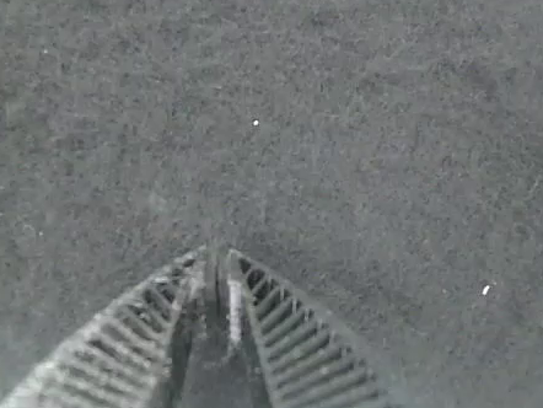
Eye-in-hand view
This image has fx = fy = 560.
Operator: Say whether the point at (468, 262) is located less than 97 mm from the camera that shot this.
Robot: No
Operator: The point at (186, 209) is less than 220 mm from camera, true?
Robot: Yes
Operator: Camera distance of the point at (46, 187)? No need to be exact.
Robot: Measured from the camera, the point at (46, 187) is 132 mm away.
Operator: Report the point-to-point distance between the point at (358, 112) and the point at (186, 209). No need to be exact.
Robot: The distance of the point at (358, 112) from the point at (186, 209) is about 52 mm.
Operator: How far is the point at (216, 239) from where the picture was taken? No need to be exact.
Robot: From the lens, the point at (216, 239) is about 139 mm away.
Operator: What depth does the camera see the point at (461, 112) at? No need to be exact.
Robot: The camera is separated from the point at (461, 112) by 152 mm.
